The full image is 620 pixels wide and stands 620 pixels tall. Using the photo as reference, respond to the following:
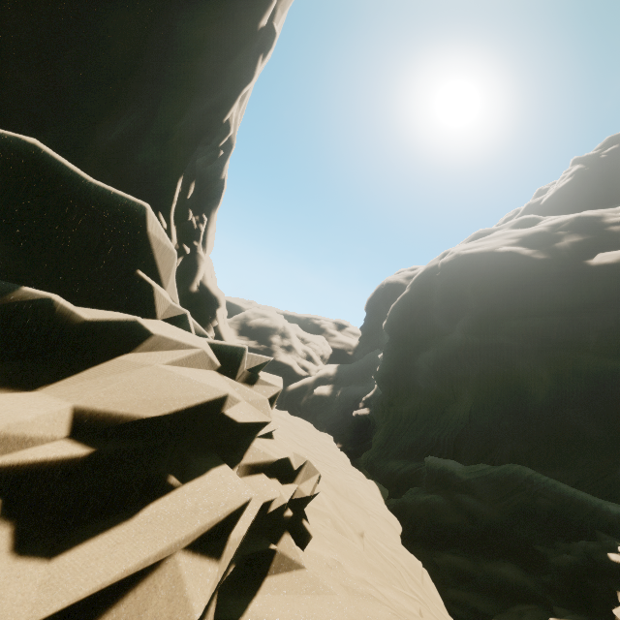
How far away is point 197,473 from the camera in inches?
90.0

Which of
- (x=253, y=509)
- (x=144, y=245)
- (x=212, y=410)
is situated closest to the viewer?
(x=212, y=410)

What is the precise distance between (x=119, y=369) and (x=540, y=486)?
68.9 ft

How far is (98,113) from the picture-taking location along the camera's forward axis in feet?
34.1

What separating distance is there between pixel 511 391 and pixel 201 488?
29032mm

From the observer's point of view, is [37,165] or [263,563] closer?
[37,165]

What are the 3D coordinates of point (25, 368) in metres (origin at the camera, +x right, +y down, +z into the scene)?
(-1.86, 0.38, 2.02)

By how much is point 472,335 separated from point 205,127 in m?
27.7

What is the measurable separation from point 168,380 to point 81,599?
4.14ft

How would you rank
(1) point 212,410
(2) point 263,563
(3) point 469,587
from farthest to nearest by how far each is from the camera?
1. (3) point 469,587
2. (2) point 263,563
3. (1) point 212,410

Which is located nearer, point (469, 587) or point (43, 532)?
point (43, 532)

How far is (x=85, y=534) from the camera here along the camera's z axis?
5.37 feet

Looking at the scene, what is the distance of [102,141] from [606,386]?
28491mm

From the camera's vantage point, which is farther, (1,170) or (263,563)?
(263,563)

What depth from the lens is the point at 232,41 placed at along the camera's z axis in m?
11.7

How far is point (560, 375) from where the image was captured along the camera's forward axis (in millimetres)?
21000

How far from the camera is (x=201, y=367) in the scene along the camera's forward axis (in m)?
3.02

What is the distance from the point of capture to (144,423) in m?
2.08

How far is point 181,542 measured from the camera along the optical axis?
176cm

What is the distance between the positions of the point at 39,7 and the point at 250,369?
11.7 metres

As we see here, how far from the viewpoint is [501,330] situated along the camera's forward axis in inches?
1055

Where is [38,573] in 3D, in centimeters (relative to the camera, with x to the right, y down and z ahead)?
(-124, 120, 141)

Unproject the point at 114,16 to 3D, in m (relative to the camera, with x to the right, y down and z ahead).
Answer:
(-5.80, -8.70, 9.20)
